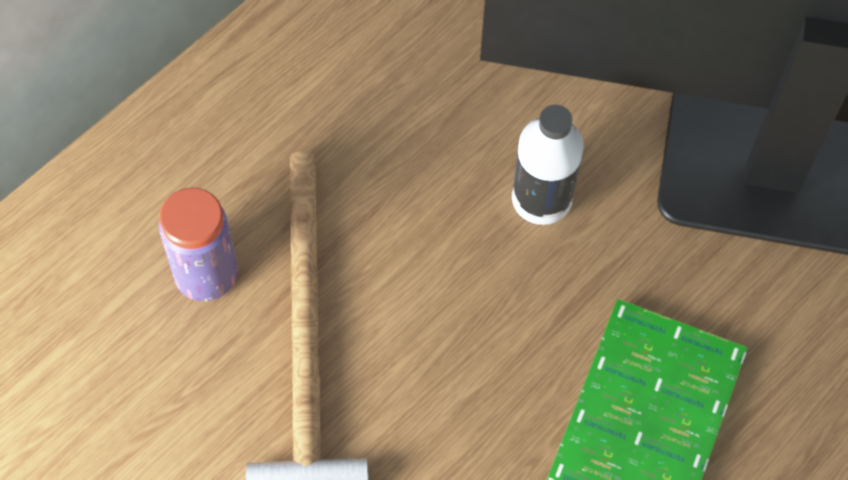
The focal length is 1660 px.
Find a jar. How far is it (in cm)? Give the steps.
Position in the image: (198, 244)
Endpoints: (166, 253), (230, 235)
Span in pixels = sqrt((230 - 166)^2 + (253 - 235)^2) = 66 px
Actual span: about 6.1 cm
Distance = focal length * actual span / span in pixels = 1660 * 6.1 / 66 = 153.4 cm
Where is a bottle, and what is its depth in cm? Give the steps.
Position in the image: (547, 166)
Endpoints: (517, 158), (578, 170)
Span in pixels = sqrt((578 - 517)^2 + (170 - 158)^2) = 62 px
Actual span: about 5.8 cm
Distance = focal length * actual span / span in pixels = 1660 * 5.8 / 62 = 155.3 cm
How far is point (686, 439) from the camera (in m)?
1.548
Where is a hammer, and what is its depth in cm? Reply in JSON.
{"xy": [305, 345], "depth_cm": 156.9}
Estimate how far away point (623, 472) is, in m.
1.534
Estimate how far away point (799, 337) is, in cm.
160.6
